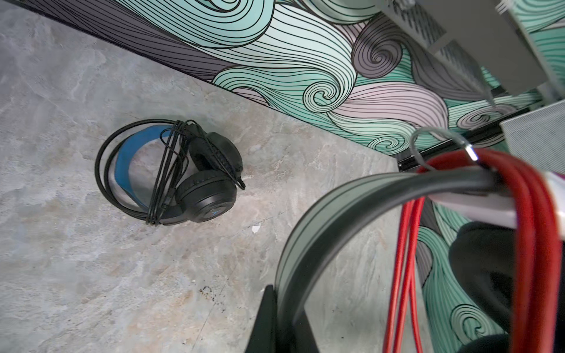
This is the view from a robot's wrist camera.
Question: So is the surface at <76, 251> further from the camera than 64 cm, would you say? (Y/N)
Answer: N

Question: Q: distance between the surface at <76, 251> and the surface at <167, 13>?
Answer: 41.1 cm

Question: Which object lies further away from the lens, the surface at <110, 297> or the surface at <402, 95>?
Answer: the surface at <402, 95>

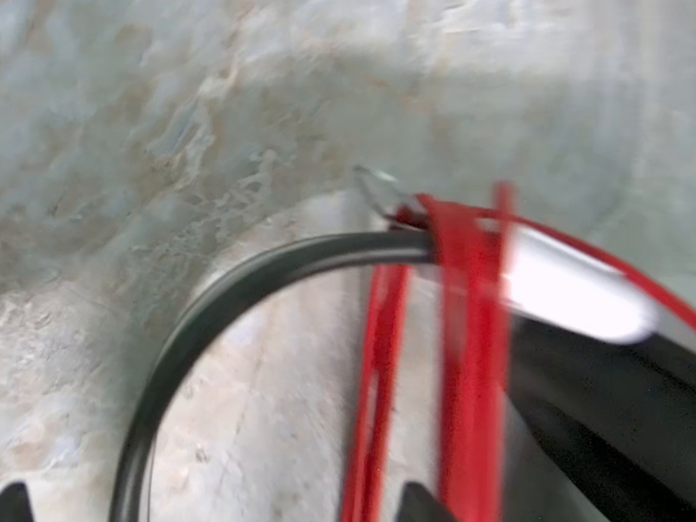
Question: So is the surface at <366, 278> further from the camera than 26 cm, would you say? (Y/N)
Answer: N

Question: Q: distance between the surface at <262, 314> and the surface at <286, 396>?
Answer: 2.5 cm

